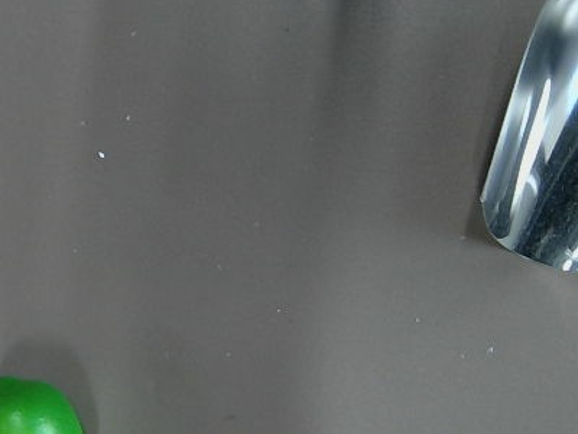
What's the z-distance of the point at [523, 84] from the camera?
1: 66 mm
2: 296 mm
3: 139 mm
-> 2
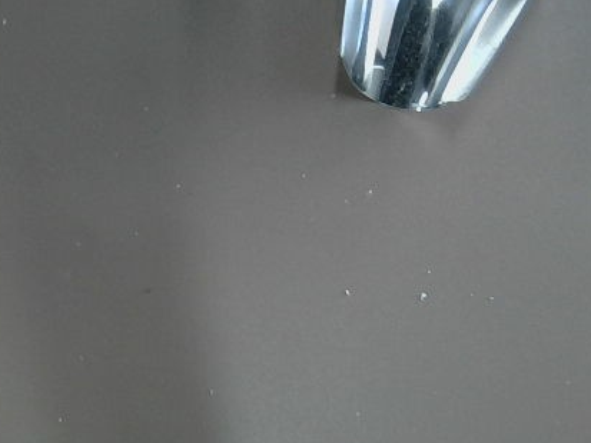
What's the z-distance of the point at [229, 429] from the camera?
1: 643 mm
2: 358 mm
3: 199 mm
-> 2
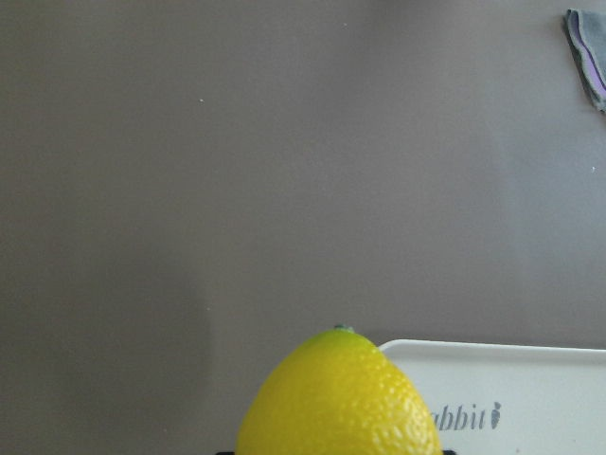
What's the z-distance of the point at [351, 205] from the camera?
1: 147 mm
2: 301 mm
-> 2
